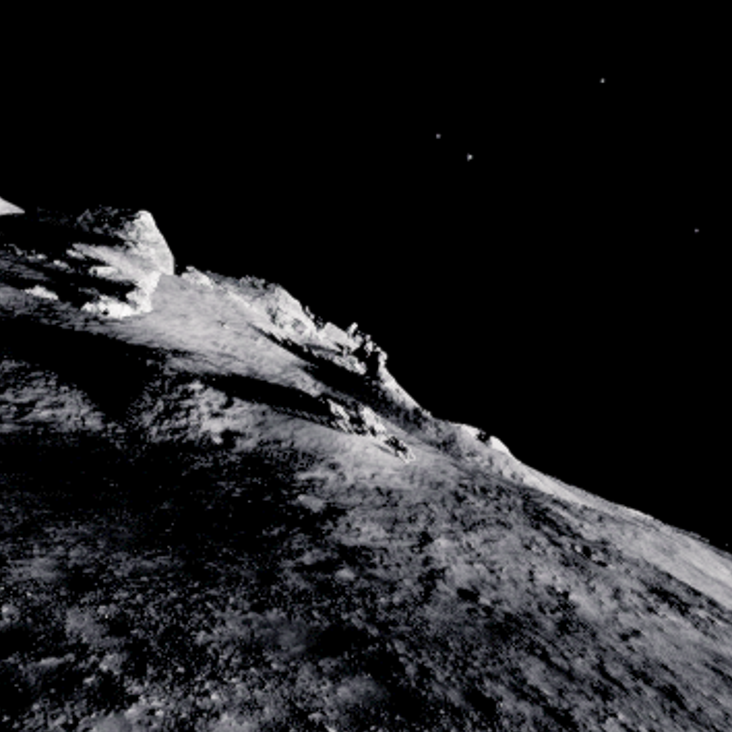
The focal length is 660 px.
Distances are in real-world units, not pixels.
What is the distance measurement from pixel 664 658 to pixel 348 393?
5248 cm

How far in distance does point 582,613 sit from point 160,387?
18829 millimetres

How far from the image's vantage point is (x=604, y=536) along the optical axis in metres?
33.6

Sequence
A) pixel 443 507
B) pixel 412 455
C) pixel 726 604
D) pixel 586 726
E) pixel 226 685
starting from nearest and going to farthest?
pixel 226 685 < pixel 586 726 < pixel 443 507 < pixel 726 604 < pixel 412 455

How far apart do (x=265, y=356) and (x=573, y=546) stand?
1707 inches

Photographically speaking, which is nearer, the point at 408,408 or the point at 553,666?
the point at 553,666

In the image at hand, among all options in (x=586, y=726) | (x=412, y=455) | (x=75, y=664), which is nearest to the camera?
(x=75, y=664)

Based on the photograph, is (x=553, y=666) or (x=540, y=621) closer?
(x=553, y=666)

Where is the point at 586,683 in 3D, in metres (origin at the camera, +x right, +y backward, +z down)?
(3.34, -9.29, 4.82)

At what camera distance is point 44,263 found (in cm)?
5790

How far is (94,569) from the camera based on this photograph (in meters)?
8.08

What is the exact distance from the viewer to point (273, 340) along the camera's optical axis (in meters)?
75.4

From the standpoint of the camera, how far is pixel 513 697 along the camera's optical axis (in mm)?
7572

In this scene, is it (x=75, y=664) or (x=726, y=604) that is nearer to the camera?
(x=75, y=664)

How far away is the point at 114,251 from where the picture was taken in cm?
6657

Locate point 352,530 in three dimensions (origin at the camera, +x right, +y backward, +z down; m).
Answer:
(-0.35, -16.75, 4.38)

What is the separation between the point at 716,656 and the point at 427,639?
32.6ft

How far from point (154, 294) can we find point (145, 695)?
6130cm

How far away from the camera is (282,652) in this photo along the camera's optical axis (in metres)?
6.95

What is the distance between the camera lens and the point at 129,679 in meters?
5.19

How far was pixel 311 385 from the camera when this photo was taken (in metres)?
62.7

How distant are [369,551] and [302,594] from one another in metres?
5.35

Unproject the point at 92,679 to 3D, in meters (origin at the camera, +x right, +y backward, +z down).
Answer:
(-2.23, -5.00, 2.56)
